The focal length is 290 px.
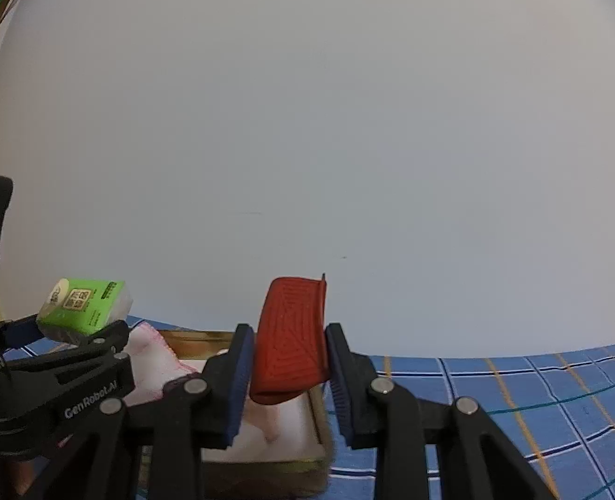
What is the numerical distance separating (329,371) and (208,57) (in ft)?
1.36

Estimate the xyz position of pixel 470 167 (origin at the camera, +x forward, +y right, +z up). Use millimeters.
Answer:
(298, 201, 101)

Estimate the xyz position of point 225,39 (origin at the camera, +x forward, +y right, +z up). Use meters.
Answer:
(0.310, -0.109, 0.298)

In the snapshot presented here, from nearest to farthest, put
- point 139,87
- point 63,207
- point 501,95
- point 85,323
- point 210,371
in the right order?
point 210,371 → point 85,323 → point 501,95 → point 139,87 → point 63,207

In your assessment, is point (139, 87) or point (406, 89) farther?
point (139, 87)

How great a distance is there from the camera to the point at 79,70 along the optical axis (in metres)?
0.36

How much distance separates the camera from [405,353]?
0.36 m

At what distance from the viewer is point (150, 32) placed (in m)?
0.32

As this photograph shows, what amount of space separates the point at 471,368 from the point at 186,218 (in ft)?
1.49

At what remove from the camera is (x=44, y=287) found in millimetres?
500

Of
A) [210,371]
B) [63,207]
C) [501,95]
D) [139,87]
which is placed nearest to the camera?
[210,371]

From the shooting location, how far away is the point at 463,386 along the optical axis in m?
0.28

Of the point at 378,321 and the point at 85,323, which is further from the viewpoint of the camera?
the point at 378,321

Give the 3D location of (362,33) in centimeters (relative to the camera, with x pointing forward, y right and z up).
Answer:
(27.9, 7.5, 27.3)

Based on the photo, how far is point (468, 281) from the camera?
327 millimetres

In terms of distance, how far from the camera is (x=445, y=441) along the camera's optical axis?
0.214ft

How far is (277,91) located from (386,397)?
1.157ft

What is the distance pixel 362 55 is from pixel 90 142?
0.48 m

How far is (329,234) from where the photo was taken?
35.0cm

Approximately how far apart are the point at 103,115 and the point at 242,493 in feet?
1.89

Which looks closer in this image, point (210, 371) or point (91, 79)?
point (210, 371)

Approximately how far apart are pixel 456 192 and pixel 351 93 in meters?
0.17

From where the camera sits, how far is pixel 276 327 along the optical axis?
0.13m
